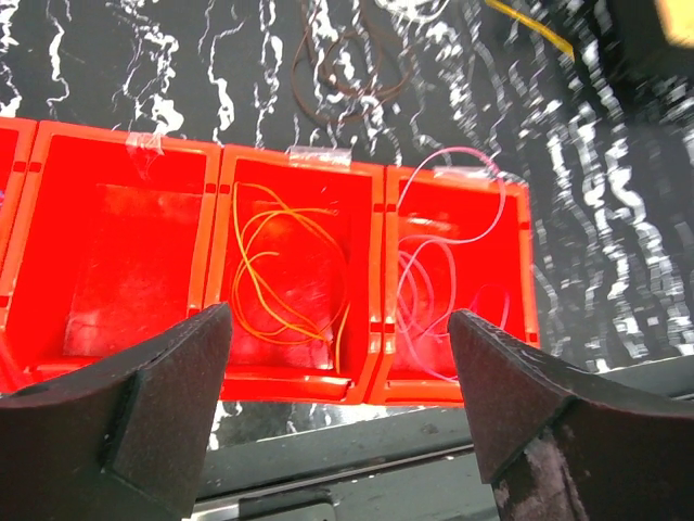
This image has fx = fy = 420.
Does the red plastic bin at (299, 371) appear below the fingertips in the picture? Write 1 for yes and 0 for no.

1

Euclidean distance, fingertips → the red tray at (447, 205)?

24 centimetres

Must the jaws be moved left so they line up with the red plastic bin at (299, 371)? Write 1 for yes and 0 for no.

1

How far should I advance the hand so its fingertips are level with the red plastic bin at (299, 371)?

6 centimetres

